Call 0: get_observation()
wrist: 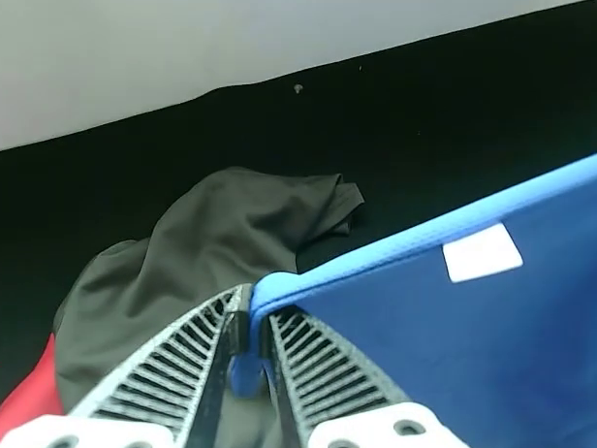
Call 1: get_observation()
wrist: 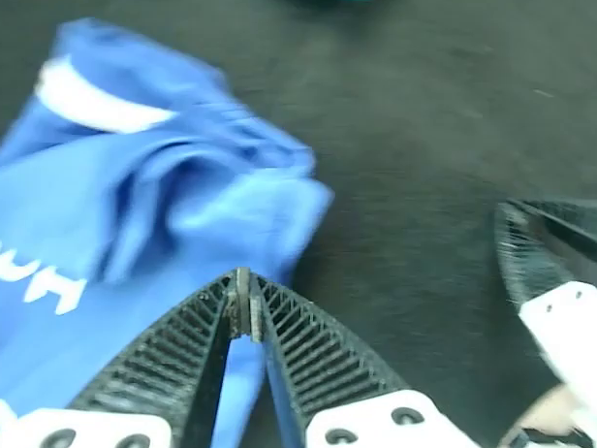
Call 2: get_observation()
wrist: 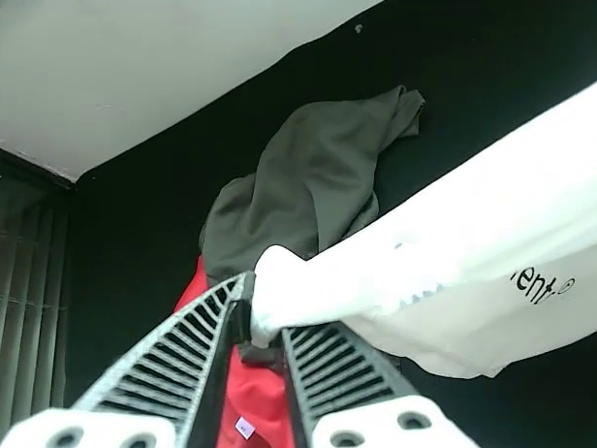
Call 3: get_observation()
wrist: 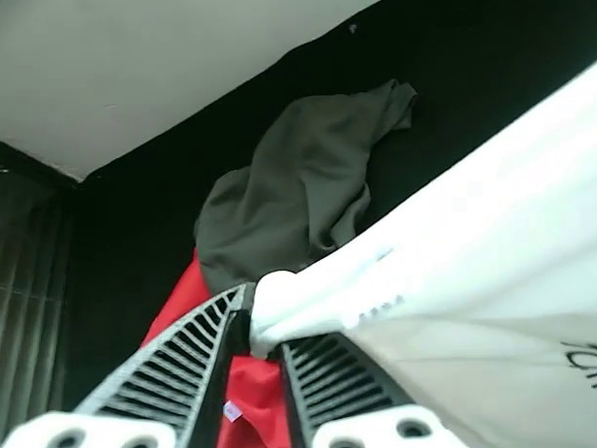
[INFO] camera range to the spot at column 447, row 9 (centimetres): 53.5
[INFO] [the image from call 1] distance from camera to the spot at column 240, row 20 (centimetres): 22.4
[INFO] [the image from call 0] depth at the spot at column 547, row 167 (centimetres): 37.7
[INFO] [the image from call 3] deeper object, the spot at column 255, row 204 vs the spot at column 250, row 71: spot at column 250, row 71
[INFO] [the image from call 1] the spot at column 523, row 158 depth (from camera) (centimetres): 21.2
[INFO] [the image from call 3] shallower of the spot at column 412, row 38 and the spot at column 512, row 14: spot at column 512, row 14
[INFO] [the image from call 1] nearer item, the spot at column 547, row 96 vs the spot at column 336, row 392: spot at column 336, row 392
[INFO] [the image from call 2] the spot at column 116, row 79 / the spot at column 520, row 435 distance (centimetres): 60.2
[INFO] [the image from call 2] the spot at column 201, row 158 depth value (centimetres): 64.9
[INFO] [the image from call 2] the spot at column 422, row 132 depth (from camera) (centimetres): 49.2
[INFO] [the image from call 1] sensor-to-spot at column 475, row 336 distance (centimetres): 21.5
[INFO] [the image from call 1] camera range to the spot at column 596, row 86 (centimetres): 20.9
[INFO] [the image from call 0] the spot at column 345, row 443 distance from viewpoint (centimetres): 7.3
